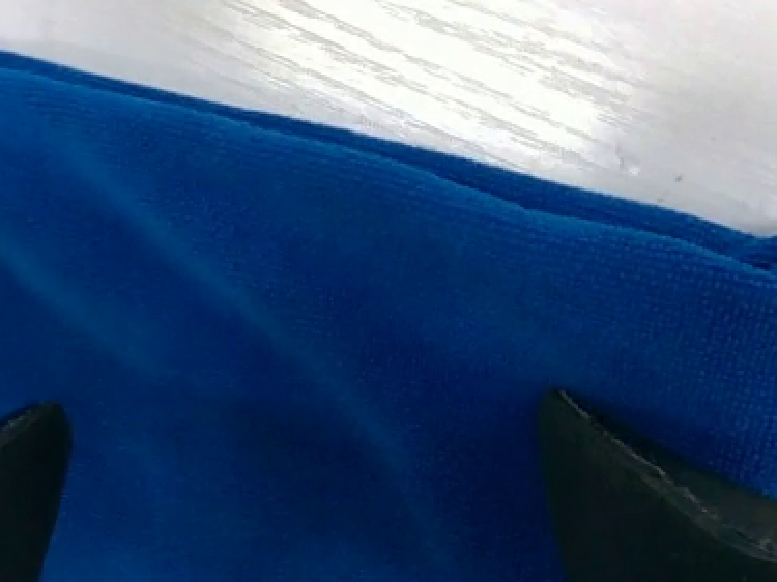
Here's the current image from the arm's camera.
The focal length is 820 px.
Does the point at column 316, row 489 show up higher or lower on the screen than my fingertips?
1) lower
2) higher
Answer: 1) lower
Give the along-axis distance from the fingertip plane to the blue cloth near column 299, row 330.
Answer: 0.4 in
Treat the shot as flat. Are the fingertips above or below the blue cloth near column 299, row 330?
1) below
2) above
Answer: 1) below
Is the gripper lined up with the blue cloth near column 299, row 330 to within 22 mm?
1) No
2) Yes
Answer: 2) Yes
